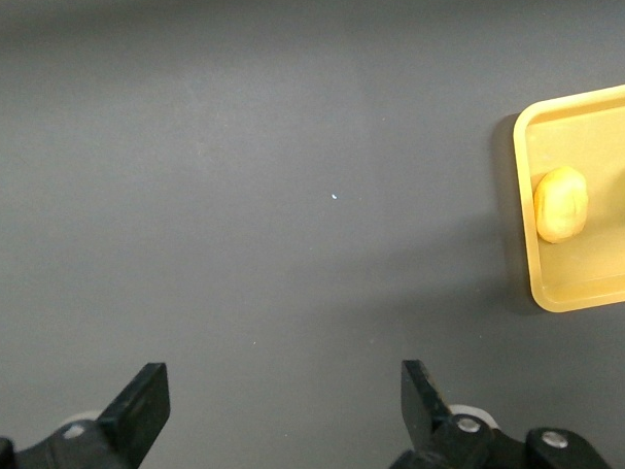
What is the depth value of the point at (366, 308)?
Roughly 0.533 m from the viewpoint.
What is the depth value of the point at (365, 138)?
Roughly 0.505 m from the viewpoint.
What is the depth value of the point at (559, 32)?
Roughly 0.486 m from the viewpoint.
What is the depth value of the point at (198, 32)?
Roughly 0.492 m from the viewpoint.
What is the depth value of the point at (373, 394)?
Roughly 0.548 m from the viewpoint.
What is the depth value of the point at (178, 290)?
Roughly 0.533 m from the viewpoint.
